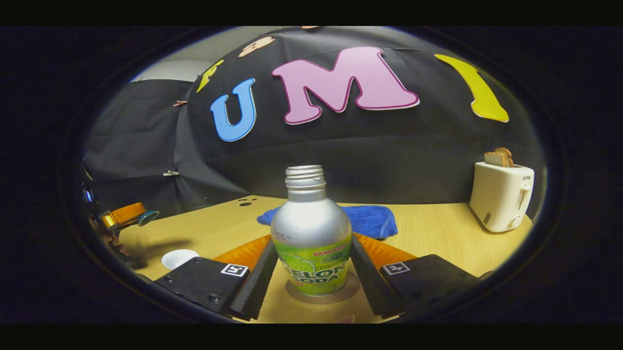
Camera distance of pixel 245,221, in centimetres? A rough figure will do. Say it as you would aloud. -> forty-seven centimetres
Depth of the folded blue cloth at 368,218 from the viewer, in centimetres? A rough figure will do. Say it as you would aloud. -> thirty-three centimetres
quick q: pixel 352,178 under 80 centimetres from the cam? Return a boolean. -> true
Is the camera closer to pixel 413,192 than to pixel 284,208? Return a boolean. -> false
From the folded blue cloth at 368,218, how far is pixel 412,144, in centimetres? A rough figure will do. Say it as you would aloud. -> twenty-five centimetres
